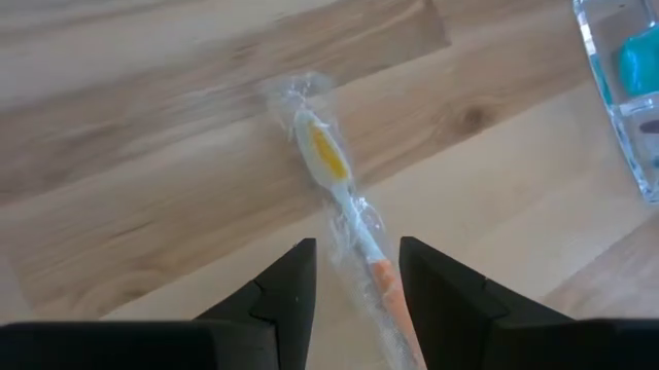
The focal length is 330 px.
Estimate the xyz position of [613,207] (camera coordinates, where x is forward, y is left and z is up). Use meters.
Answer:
(0.185, -0.158, -0.011)

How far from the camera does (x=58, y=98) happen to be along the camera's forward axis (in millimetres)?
108

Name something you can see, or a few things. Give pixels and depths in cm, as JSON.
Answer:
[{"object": "orange handle", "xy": [395, 297], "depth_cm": 13.9}]

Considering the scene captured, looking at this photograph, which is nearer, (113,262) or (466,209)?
(113,262)

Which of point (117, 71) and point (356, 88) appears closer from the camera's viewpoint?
point (117, 71)

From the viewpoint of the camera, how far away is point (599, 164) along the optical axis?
185 mm

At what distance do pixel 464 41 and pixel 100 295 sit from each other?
0.18m

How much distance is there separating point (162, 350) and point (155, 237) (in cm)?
8.8

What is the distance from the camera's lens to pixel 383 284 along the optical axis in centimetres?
13.8

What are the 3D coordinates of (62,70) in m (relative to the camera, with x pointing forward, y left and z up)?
(0.109, 0.089, 0.039)

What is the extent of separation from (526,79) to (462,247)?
0.10 meters

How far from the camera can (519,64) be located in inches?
6.79

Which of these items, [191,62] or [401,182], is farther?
[401,182]

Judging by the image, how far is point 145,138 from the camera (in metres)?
0.12

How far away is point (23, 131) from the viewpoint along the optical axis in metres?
0.10

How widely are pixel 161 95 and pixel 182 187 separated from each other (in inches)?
1.33

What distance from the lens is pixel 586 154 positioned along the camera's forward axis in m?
0.18

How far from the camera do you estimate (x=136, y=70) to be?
0.380 feet
